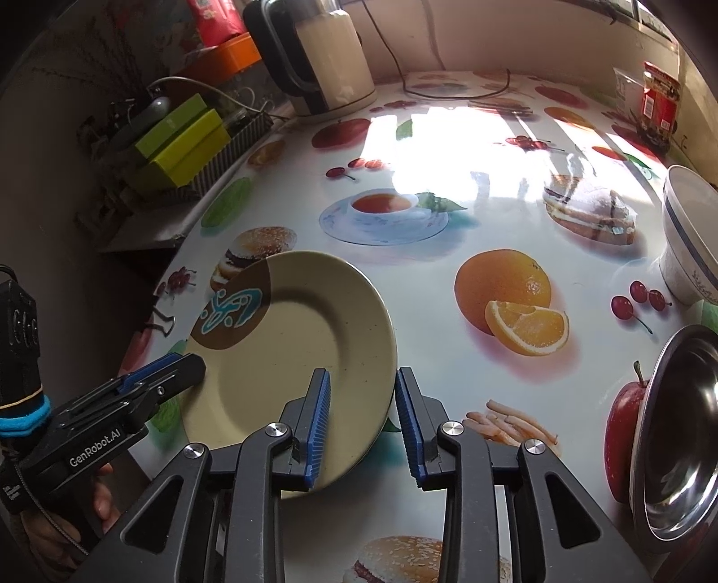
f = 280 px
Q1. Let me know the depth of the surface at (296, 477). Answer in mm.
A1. 62 millimetres

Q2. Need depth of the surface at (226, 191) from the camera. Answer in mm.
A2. 330 millimetres

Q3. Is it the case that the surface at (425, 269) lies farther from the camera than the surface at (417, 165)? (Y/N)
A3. N

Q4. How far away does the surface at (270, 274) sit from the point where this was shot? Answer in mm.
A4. 172 millimetres

